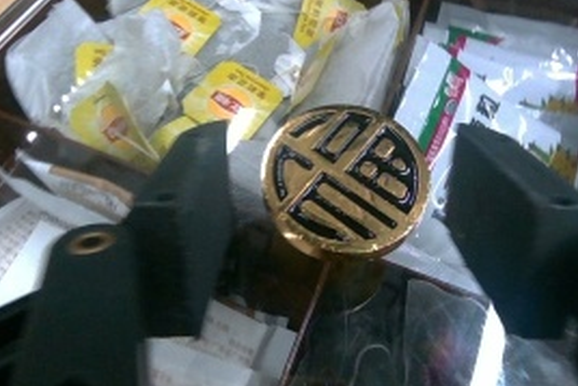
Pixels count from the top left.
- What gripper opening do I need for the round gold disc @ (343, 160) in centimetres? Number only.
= 3.2
